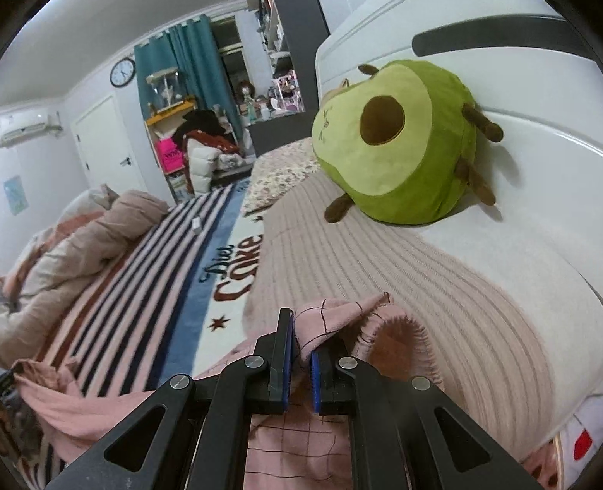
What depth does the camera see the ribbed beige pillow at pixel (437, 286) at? ~20.0 cm
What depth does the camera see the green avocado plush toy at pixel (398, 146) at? ~29.7 cm
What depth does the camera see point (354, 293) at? ~25.0 cm
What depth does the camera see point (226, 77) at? ~216.0 cm
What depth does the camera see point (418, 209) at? ~30.1 cm
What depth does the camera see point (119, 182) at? ~251.2 cm
